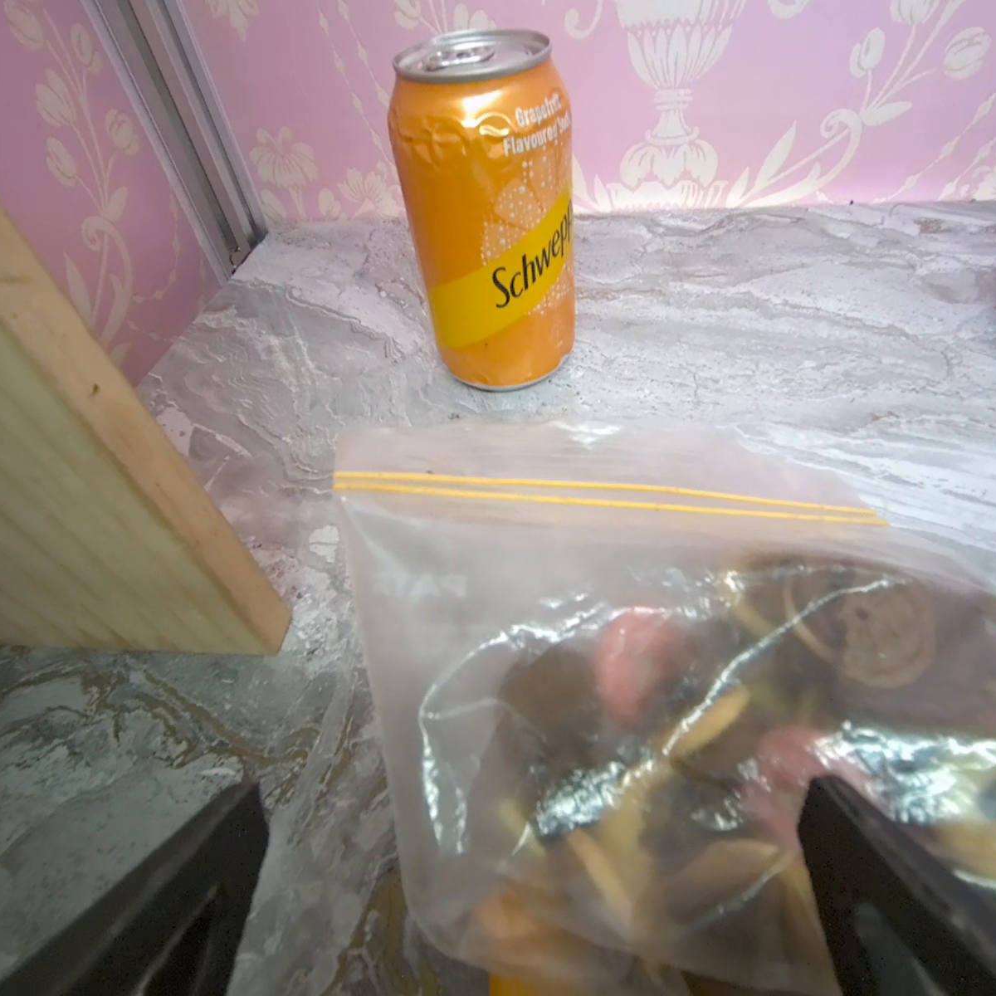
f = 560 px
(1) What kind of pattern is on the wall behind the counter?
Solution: White floral pattern on pink
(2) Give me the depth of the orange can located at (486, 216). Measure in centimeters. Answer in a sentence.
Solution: The orange can located at (486, 216) appears at a camera distance of 19.3 centimetres.
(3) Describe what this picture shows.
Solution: A clear zip bag of mixed items is near a dark gripper, with an orange Schweppes can behind it and a piece of pale wood to the left on a grey marbled surface.
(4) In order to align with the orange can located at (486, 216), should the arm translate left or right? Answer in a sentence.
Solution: Aligning the TCP with the orange can located at (486, 216) requires a shift to the left.
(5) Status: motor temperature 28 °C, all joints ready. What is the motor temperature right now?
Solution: The motor temperature is 28 °C.
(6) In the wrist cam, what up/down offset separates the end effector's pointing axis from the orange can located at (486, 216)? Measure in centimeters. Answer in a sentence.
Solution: Viewed through the wrist-mounted camera, the orange can located at (486, 216) is displaced vertically from the gripper's boresight by 8.0 centimetres up.
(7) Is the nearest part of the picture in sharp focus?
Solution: No, it's blurry
